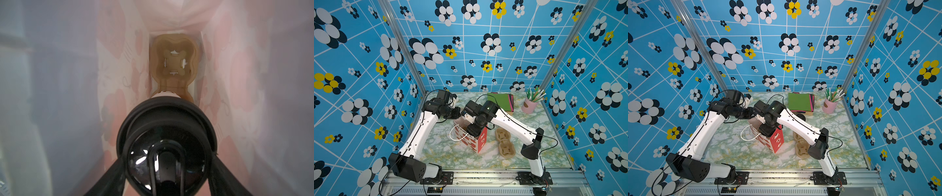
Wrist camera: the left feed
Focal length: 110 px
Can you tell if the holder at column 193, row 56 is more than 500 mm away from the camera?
Nope

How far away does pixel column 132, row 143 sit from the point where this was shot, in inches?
Roughly 3.2 in from the viewpoint.

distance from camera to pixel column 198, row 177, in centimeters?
It's about 8.5 cm away.

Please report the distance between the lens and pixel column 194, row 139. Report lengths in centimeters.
Roughly 8.0 cm from the viewpoint.

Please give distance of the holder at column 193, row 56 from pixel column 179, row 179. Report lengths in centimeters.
About 21.4 cm, straight-line.

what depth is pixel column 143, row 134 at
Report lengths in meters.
Around 0.079 m.

